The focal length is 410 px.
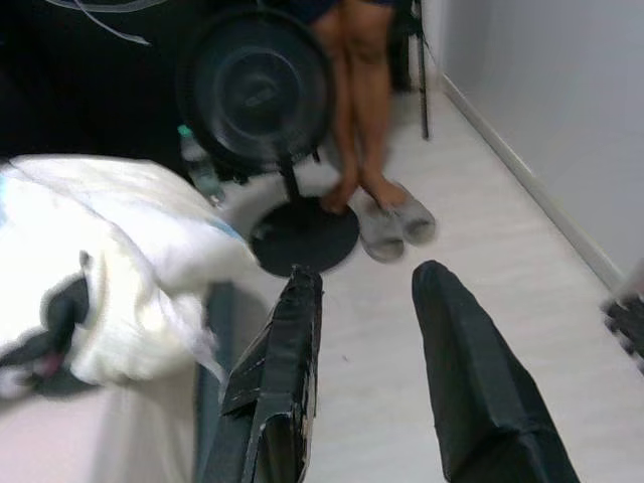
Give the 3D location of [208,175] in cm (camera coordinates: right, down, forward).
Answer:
(-35.5, -20.3, 126.6)

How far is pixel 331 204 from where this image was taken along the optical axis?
1223 millimetres

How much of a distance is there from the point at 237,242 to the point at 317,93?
0.409 m

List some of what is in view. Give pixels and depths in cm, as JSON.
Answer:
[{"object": "white quilted bedding", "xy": [121, 273], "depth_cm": 46.6}]

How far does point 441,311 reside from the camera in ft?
0.271

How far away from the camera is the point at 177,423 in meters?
0.571

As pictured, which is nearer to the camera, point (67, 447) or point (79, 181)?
point (67, 447)

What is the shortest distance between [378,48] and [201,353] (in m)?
0.878

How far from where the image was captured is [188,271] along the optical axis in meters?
0.558

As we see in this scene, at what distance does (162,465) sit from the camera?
1.690ft

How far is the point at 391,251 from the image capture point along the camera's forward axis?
110.6cm

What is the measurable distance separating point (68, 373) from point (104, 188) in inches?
12.96

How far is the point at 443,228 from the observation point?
115.6cm

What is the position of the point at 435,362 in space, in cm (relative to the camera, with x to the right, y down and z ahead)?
(2.1, 2.3, 8.0)

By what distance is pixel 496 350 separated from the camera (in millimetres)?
69

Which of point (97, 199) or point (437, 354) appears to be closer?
point (437, 354)

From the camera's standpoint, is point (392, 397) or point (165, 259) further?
point (392, 397)

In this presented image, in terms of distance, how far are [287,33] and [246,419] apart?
0.883 meters
